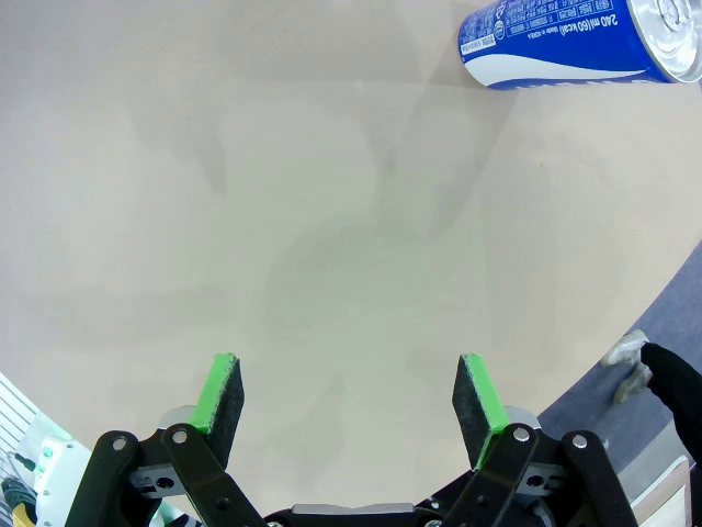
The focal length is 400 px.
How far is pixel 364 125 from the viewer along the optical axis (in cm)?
20.5

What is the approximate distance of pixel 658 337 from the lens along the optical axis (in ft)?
5.211

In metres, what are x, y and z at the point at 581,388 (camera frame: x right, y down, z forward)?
(1.058, 0.537, 1.560)

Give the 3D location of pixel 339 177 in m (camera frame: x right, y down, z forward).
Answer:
(-0.007, -0.051, 0.213)

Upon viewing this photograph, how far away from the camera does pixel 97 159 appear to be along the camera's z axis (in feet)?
0.609

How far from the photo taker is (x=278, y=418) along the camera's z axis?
0.864 ft

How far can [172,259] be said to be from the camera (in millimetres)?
213

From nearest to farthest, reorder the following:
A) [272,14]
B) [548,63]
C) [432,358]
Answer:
[548,63] < [272,14] < [432,358]

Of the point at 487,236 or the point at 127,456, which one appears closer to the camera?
the point at 127,456

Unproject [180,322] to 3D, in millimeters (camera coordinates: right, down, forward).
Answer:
(-105, 31, 227)

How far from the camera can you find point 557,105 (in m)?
0.216

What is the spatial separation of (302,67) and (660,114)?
0.905 ft

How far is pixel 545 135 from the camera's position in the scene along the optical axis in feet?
0.729

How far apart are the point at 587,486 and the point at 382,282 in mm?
179

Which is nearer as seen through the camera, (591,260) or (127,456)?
(127,456)

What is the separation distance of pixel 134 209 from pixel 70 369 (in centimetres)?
13.2

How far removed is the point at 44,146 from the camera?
6.89 inches

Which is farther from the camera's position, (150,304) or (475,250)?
(475,250)

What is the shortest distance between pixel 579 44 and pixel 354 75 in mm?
121

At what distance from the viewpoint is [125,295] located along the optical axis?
0.706 ft

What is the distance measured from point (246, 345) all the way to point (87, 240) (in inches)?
4.68

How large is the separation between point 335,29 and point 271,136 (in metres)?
0.068

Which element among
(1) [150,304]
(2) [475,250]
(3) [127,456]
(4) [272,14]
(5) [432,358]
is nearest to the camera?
(3) [127,456]
